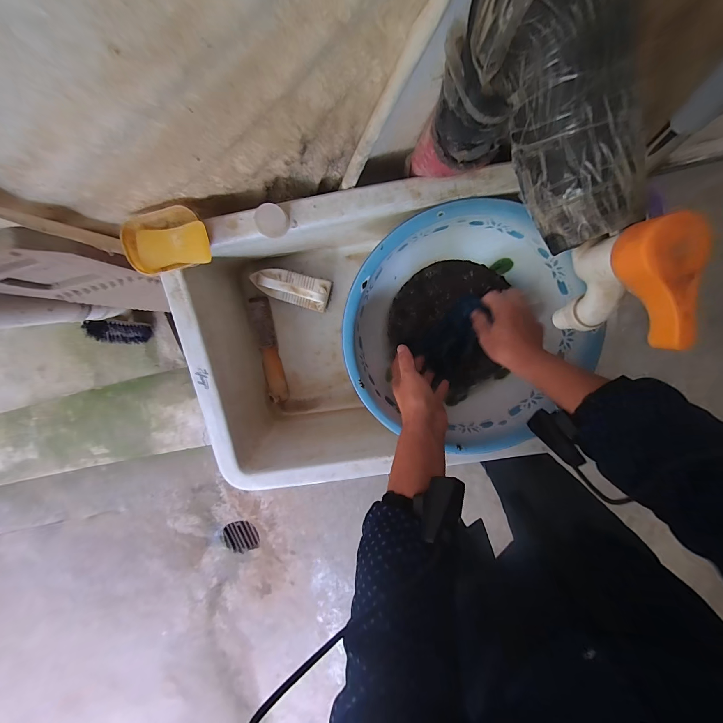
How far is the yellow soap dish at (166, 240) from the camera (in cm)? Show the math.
Edges: (123, 250), (207, 230)
Real size parallel to the image plane ≈ 10.8 cm
Size in the image = √((207 - 123)² + (250 - 230)²) = 86 px
Focal length ≈ 320 px
Distance from the camera = focal length · real size / size in the image = 320 · 10.8 / 86 = 40.2 cm
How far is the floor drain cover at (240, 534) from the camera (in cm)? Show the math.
Edges: (221, 536), (259, 536)
Real size parallel to the image plane ≈ 17.1 cm
Size in the image = 259 - 221 = 38 px
Distance from the camera = focal length · real size / size in the image = 320 · 17.1 / 38 = 144.0 cm
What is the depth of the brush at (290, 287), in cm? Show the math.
Edges: (249, 276), (329, 298)
Real size parallel to the image plane ≈ 15.1 cm
Size in the image = √((329 - 249)² + (298 - 276)²) = 83 px
Distance from the camera = focal length · real size / size in the image = 320 · 15.1 / 83 = 58.2 cm
